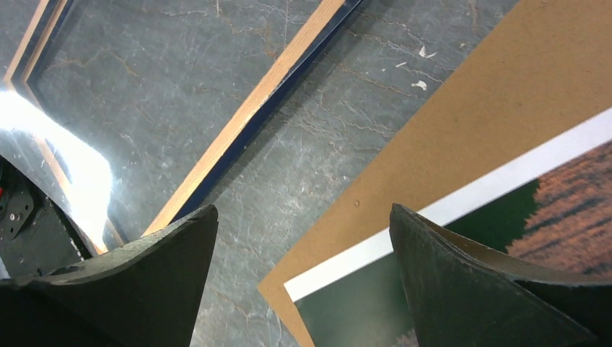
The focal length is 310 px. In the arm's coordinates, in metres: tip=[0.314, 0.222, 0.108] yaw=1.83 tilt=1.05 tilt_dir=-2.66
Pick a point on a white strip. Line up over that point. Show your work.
White strip: pixel (589, 134)
Going straight down, the gripper lands at: (349, 211)
Offset right in the image ≈ 0.149 m
Offset up in the image ≈ 0.044 m
Image right, in the arm's axes = (cos(yaw), sin(yaw)) = (cos(1.83), sin(1.83)) = (-0.256, 0.967)
Image up, in the arm's axes = (-sin(yaw), cos(yaw)) = (-0.967, -0.256)
Move = offset right * image right + offset up * image up = 0.149 * (-0.256, 0.967) + 0.044 * (-0.967, -0.256) = (-0.081, 0.133) m
New position = tip + move = (0.314, 0.222) + (-0.081, 0.133) = (0.233, 0.355) m
Length of the move = sqrt((-0.081)^2 + 0.133^2) = 0.156 m
Lined up to begin with (within 0.02 m)? 0.156 >= 0.02, so no
